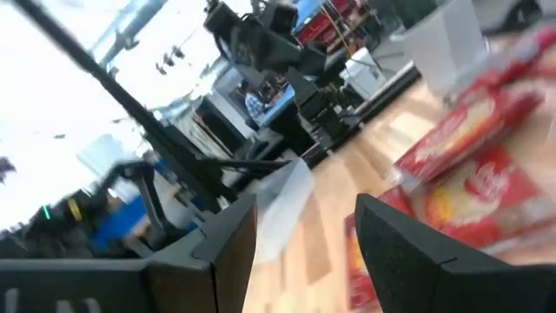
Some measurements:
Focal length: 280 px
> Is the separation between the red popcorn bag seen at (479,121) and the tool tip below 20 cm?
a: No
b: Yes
a: No
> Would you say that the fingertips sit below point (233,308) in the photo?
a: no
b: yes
a: no
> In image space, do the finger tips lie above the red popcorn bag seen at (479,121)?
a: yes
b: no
b: no
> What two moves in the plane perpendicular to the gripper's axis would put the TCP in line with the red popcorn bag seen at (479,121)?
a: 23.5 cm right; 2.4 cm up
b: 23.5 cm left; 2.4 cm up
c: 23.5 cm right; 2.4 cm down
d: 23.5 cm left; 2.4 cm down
c: 23.5 cm right; 2.4 cm down
